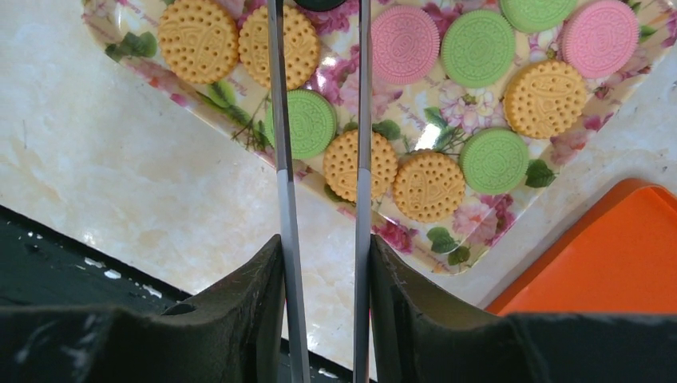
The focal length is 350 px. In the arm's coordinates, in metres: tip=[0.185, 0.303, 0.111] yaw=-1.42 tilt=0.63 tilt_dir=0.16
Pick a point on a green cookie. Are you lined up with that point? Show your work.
Green cookie: at (309, 108)
Going straight down, the gripper lands at: (332, 195)
Offset right in the picture ≈ -0.016 m
Offset up in the picture ≈ 0.056 m
Picture right, in the arm's axes = (cos(yaw), sin(yaw)) = (cos(-1.42), sin(-1.42)) = (0.150, -0.989)
Picture up, in the arm's axes = (-sin(yaw), cos(yaw)) = (0.989, 0.150)
Move = offset right × picture right + offset up × picture up = -0.016 × (0.150, -0.989) + 0.056 × (0.989, 0.150) = (0.053, 0.024) m
Goal = tip + move = (0.185, 0.303) + (0.053, 0.024) = (0.238, 0.327) m
Distance to move = √(0.053² + 0.024²) = 0.058 m
Lined up (within 0.02 m)? 0.058 ≥ 0.02, so no
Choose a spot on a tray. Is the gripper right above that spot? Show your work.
Tray: at (431, 112)
Going straight down, the gripper lands at: (332, 195)
Offset right in the picture ≈ 0.063 m
Offset up in the picture ≈ 0.054 m
Picture right, in the arm's axes = (cos(yaw), sin(yaw)) = (cos(-1.42), sin(-1.42)) = (0.150, -0.989)
Picture up, in the arm's axes = (-sin(yaw), cos(yaw)) = (0.989, 0.150)
Move = offset right × picture right + offset up × picture up = 0.063 × (0.150, -0.989) + 0.054 × (0.989, 0.150) = (0.063, -0.054) m
Goal = tip + move = (0.185, 0.303) + (0.063, -0.054) = (0.248, 0.249) m
Distance to move = √(0.063² + (-0.054)²) = 0.083 m
Lined up (within 0.02 m)? 0.083 ≥ 0.02, so no
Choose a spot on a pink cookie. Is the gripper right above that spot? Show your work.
Pink cookie: at (405, 35)
Going straight down, the gripper lands at: (332, 195)
Offset right in the picture ≈ 0.042 m
Offset up in the picture ≈ 0.099 m
Picture right, in the arm's axes = (cos(yaw), sin(yaw)) = (cos(-1.42), sin(-1.42)) = (0.150, -0.989)
Picture up, in the arm's axes = (-sin(yaw), cos(yaw)) = (0.989, 0.150)
Move = offset right × picture right + offset up × picture up = 0.042 × (0.150, -0.989) + 0.099 × (0.989, 0.150) = (0.104, -0.027) m
Goal = tip + move = (0.185, 0.303) + (0.104, -0.027) = (0.289, 0.276) m
Distance to move = √(0.104² + (-0.027)²) = 0.107 m
Lined up (within 0.02 m)? 0.107 ≥ 0.02, so no
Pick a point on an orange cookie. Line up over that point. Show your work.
Orange cookie: at (195, 29)
Going straight down, the gripper lands at: (332, 195)
Offset right in the picture ≈ -0.081 m
Offset up in the picture ≈ 0.100 m
Picture right, in the arm's axes = (cos(yaw), sin(yaw)) = (cos(-1.42), sin(-1.42)) = (0.150, -0.989)
Picture up, in the arm's axes = (-sin(yaw), cos(yaw)) = (0.989, 0.150)
Move = offset right × picture right + offset up × picture up = -0.081 × (0.150, -0.989) + 0.100 × (0.989, 0.150) = (0.087, 0.095) m
Goal = tip + move = (0.185, 0.303) + (0.087, 0.095) = (0.272, 0.398) m
Distance to move = √(0.087² + 0.095²) = 0.129 m
Lined up to begin with (within 0.02 m)? 0.129 ≥ 0.02, so no
